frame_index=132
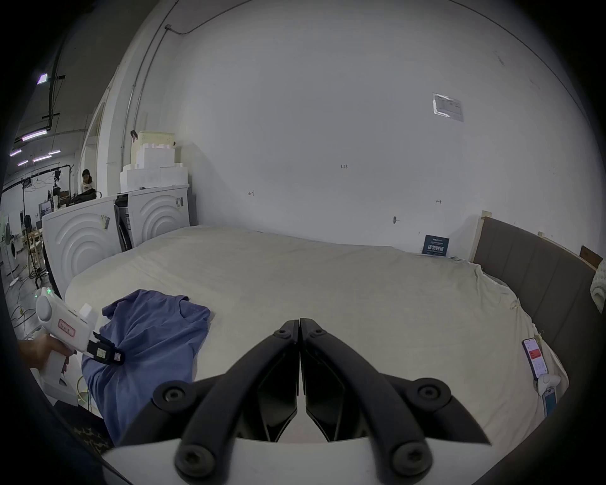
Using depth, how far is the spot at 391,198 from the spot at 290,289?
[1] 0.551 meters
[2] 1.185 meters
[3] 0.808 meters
3
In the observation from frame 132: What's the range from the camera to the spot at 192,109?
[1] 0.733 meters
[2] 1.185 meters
2
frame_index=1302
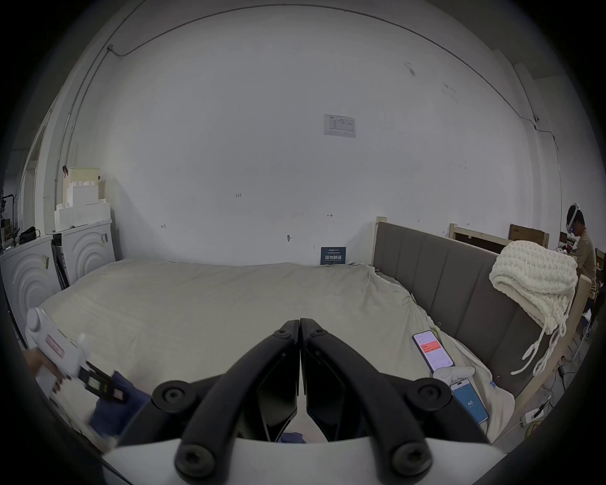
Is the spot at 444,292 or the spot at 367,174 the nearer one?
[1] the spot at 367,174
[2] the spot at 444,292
2
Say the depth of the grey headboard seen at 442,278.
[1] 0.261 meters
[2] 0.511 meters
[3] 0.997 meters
2
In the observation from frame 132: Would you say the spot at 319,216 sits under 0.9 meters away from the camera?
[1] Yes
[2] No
2
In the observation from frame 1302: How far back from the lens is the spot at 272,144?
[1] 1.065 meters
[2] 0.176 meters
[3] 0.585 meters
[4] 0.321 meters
1
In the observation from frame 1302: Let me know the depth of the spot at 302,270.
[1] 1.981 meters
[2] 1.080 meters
2
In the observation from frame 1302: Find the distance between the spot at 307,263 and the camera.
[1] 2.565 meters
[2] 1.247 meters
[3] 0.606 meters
2
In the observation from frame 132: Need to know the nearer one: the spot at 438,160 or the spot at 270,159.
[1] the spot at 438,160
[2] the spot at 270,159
1
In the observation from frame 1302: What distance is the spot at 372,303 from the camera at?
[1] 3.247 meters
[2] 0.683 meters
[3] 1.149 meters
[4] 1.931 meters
2
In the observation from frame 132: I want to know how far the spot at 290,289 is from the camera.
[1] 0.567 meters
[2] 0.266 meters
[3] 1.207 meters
1
